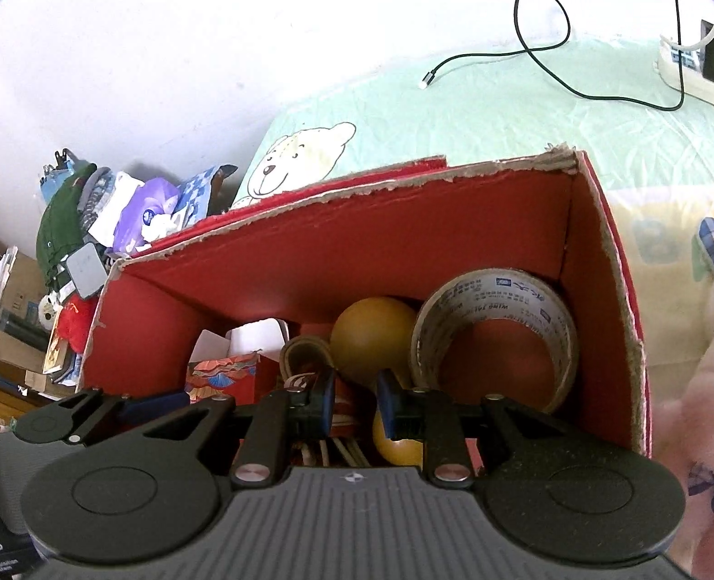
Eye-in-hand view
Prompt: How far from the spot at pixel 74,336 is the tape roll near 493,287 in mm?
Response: Around 649 millimetres, point to point.

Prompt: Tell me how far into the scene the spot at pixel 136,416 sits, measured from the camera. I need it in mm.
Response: 170 millimetres.

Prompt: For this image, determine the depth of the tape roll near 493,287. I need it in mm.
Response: I'd estimate 172 millimetres.

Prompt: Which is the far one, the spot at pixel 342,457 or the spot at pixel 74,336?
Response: Farther: the spot at pixel 74,336

